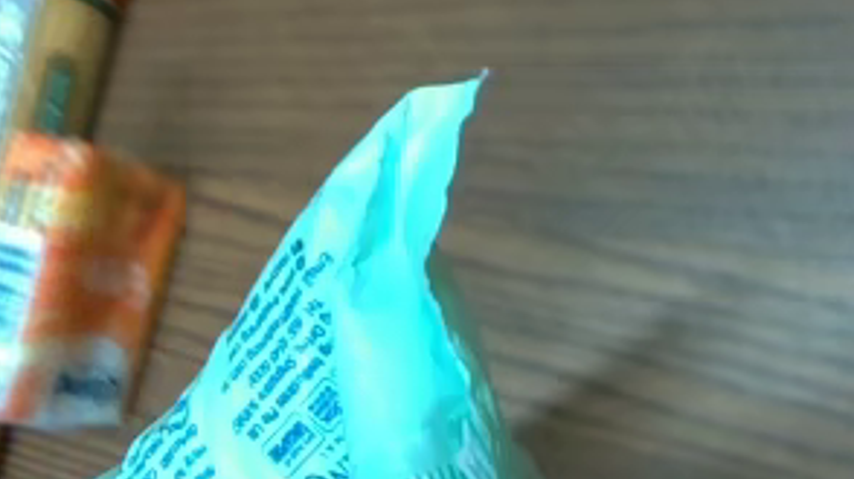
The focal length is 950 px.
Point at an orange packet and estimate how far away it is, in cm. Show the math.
Position in the image: (47, 341)
Edges: (23, 424), (104, 152)
Size in pixels = √((104 - 23)² + (424 - 152)²) = 284 px
Real size ≈ 7.4 cm
Distance from the camera = focal length × real size / size in pixels = 950 × 7.4 / 284 = 24.8 cm
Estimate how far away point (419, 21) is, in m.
0.274
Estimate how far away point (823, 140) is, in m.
0.234
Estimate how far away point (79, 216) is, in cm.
24.4
